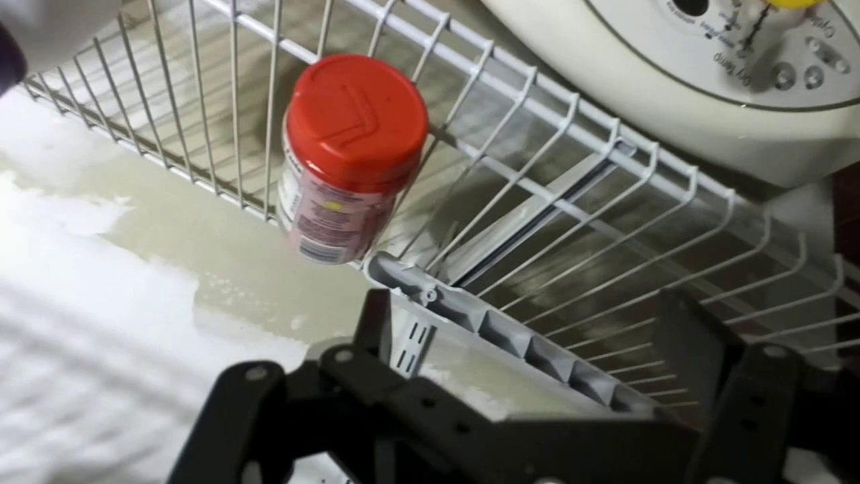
What gripper opening do I need for the container?
[A] 6.4 cm
[B] 4.2 cm
[C] 9.8 cm
=> A
How far does the container lie from the point of view of this shot?
[A] 21.9 cm
[B] 46.9 cm
[C] 4.8 cm
[D] 10.2 cm
=> A
